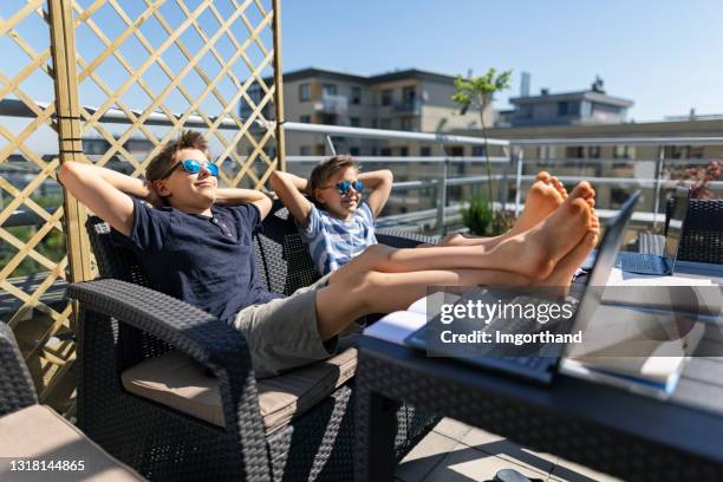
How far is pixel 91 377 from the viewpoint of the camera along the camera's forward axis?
1.44 meters

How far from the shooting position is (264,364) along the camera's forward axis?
1359 millimetres

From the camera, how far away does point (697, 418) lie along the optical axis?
1.98 ft

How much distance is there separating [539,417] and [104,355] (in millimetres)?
1286

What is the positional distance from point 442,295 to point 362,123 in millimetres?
33648

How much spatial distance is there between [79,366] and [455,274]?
1.18 metres

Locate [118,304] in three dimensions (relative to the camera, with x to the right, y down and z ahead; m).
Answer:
(-0.64, 0.17, 1.24)

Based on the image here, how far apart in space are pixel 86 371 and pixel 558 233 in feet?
4.66

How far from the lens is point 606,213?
14.6ft

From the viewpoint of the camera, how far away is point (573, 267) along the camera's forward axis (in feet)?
3.92

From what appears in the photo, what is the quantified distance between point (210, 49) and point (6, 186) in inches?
44.3

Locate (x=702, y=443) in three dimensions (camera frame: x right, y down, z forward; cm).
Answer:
(40, 24, 56)

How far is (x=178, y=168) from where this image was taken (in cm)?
168

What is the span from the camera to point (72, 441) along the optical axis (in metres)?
1.03

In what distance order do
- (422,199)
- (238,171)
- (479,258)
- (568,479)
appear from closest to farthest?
(479,258) < (568,479) < (238,171) < (422,199)

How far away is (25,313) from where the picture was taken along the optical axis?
174 cm

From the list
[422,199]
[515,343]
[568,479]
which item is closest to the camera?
[515,343]

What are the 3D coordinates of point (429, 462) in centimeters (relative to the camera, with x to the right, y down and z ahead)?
(23, 75, 160)

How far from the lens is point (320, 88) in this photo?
30938mm

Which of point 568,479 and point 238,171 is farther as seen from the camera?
point 238,171

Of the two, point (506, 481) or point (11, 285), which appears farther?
point (11, 285)

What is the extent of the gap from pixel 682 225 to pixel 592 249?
928mm

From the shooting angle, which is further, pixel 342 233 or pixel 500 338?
pixel 342 233
